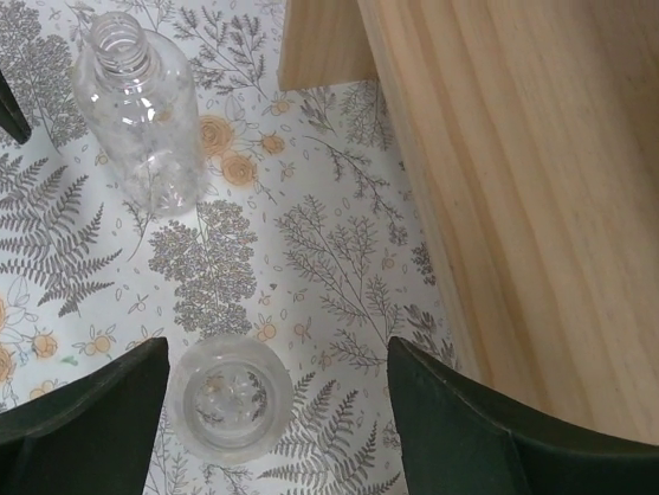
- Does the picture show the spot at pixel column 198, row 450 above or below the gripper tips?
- below
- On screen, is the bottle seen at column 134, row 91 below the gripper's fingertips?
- no
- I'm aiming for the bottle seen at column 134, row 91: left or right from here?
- left
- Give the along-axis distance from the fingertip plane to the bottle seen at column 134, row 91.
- 0.160 m
